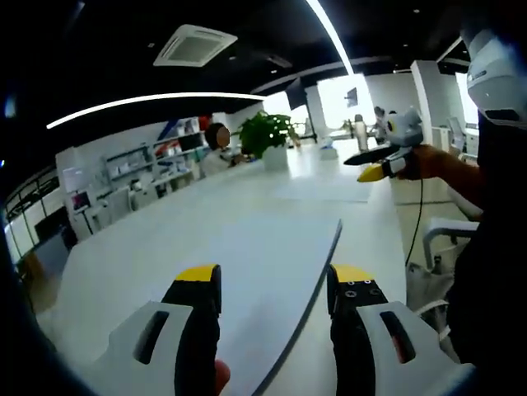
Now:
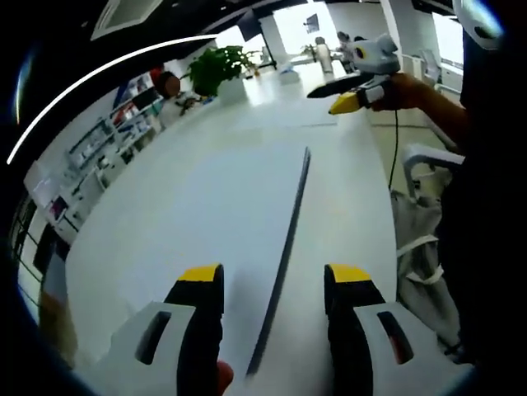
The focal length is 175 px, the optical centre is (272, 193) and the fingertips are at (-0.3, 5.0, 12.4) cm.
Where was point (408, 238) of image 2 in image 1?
[419, 304]
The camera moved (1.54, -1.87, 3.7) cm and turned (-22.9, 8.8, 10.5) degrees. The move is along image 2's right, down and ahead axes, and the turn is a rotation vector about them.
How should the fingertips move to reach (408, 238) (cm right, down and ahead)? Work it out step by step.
Match in image 1: (419, 304)
Lens distortion: too large to triangulate
Depth ≈ 22.1 cm
Right of the camera ≈ 22.9 cm
Down from the camera ≈ 7.6 cm
Offset = (right, down, depth) − fingertips = (22.9, 7.6, 22.1) − (-0.3, 5.0, 12.4) = (23.2, 2.6, 9.7) cm
Between the fingers? no
